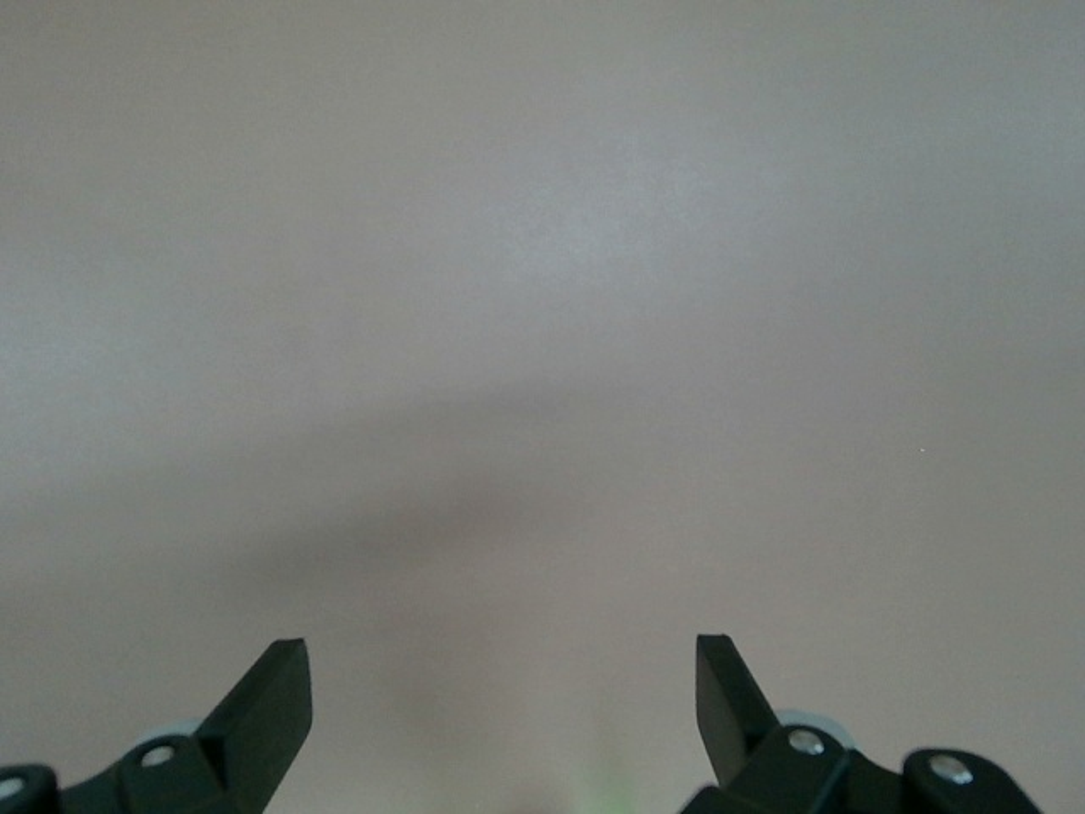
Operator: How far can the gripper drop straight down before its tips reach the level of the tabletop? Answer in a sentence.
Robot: The tips are 46.9cm up.
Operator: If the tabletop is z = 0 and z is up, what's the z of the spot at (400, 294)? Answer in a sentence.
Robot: Its height is 0.0cm.
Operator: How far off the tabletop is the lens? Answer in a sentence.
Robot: The camera is at 62.1cm.
